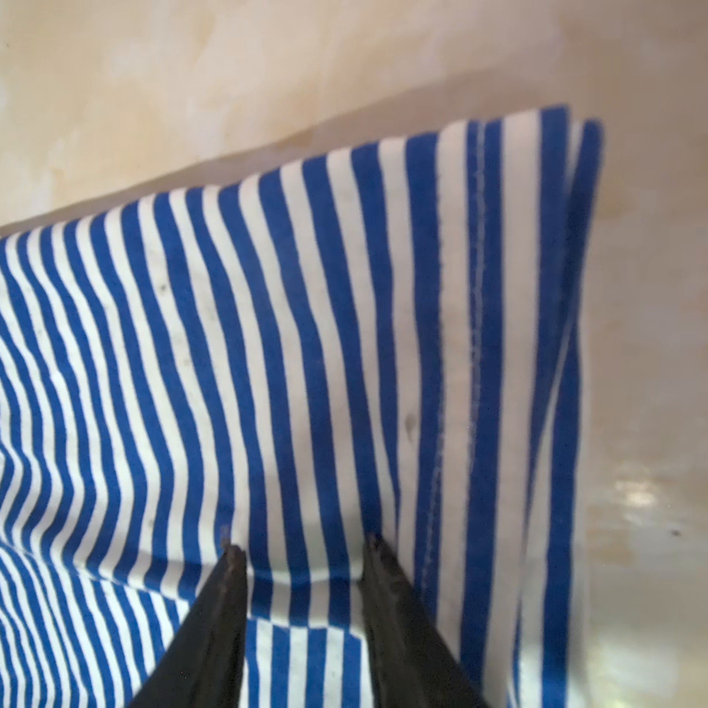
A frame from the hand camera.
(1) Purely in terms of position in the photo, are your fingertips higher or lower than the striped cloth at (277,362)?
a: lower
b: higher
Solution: a
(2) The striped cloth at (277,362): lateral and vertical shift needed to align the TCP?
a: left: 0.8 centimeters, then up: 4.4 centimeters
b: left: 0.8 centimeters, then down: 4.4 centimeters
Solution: a
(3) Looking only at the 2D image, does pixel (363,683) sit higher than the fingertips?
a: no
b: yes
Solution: a
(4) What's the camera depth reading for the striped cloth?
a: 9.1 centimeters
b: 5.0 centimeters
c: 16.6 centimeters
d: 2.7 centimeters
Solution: a
